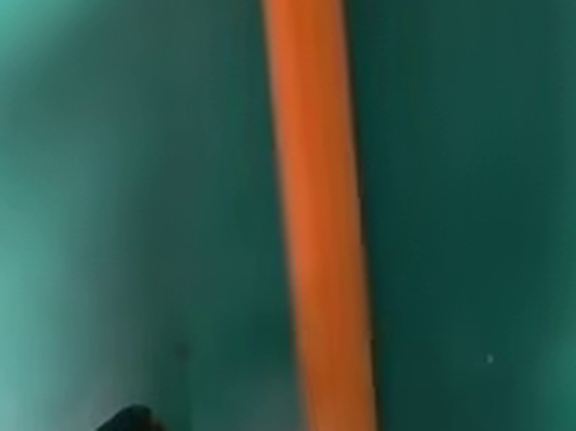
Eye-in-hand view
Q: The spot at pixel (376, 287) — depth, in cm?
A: 9.6
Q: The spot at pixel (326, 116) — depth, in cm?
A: 9.0
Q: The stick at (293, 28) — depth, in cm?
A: 8.8
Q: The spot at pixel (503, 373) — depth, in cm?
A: 9.6
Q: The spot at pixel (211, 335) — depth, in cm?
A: 10.0
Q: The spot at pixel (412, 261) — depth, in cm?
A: 9.4
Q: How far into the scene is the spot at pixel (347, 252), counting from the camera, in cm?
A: 9.4
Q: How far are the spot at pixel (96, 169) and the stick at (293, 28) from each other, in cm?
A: 2.5
